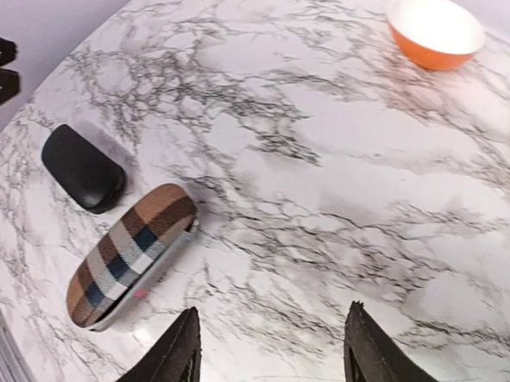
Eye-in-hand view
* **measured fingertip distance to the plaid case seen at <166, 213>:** 15 centimeters.
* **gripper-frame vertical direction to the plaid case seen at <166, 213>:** Down.
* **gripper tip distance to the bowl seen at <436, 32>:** 37 centimeters.
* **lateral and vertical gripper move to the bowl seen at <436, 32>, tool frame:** Right: 21 centimeters / up: 11 centimeters.
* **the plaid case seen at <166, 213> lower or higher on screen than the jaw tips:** Higher.
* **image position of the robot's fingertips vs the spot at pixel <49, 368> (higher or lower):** Higher.
